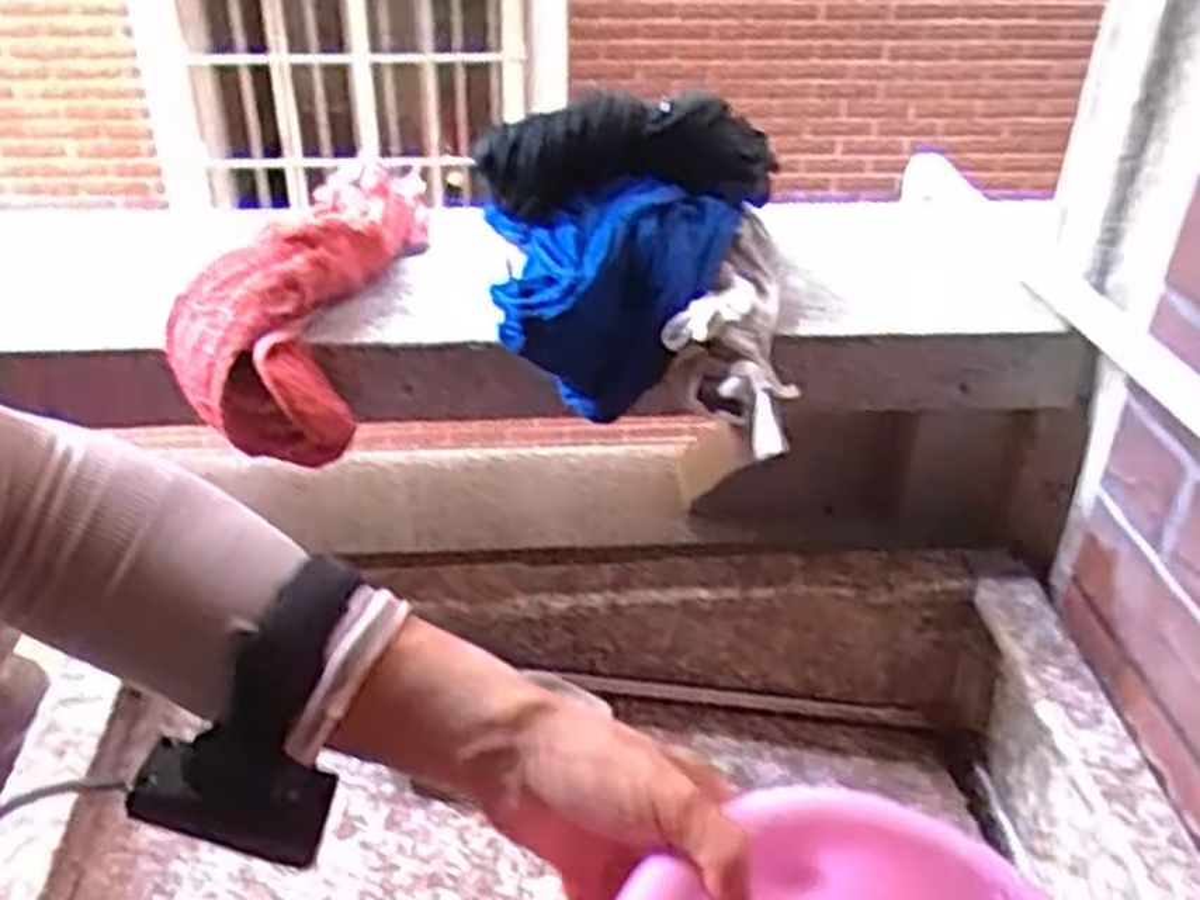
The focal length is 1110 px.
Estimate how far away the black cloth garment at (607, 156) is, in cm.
62.4
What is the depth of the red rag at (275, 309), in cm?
66.7
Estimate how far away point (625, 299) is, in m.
0.58
